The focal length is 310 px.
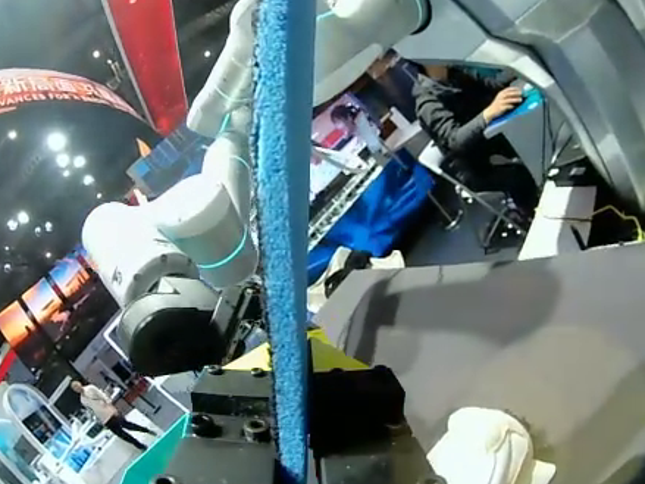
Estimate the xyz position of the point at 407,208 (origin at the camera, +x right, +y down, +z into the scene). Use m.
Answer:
(0.760, -0.296, 2.692)

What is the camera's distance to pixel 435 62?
19.55 inches

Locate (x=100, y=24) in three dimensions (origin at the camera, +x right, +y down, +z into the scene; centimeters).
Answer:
(-301.7, -293.1, 262.4)

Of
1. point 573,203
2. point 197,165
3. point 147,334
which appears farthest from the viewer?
point 197,165

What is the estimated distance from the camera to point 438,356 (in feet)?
1.367

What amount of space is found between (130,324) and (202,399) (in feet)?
0.512

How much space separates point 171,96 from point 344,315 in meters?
5.451

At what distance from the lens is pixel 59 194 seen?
4.002 metres

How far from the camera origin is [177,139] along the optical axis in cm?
214.5

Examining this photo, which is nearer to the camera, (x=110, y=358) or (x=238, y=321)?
(x=238, y=321)

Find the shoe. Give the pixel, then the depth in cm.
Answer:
(489, 462), 15.0 cm

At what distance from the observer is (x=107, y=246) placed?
286 mm

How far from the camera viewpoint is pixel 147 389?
4640 mm

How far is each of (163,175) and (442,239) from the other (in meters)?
2.277

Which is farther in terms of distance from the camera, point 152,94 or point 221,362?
point 152,94

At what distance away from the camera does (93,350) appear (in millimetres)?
4508

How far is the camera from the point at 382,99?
4.695m

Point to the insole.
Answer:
(284, 153)

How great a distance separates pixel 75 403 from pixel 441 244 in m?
5.848
